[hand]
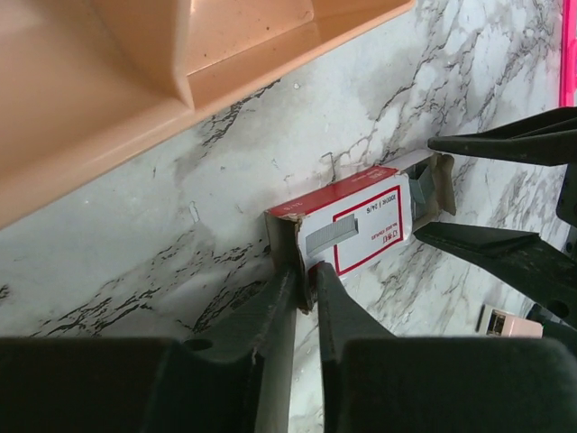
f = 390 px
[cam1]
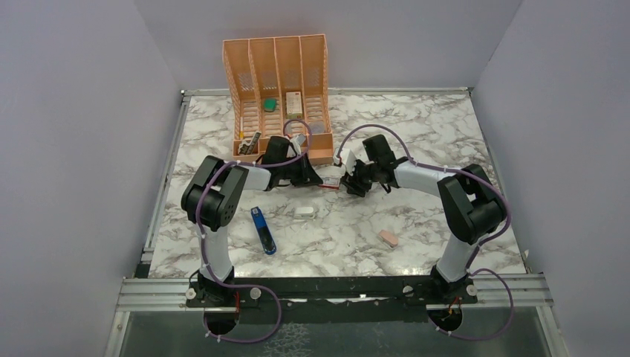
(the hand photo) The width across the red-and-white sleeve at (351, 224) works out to 3.7 centimeters.
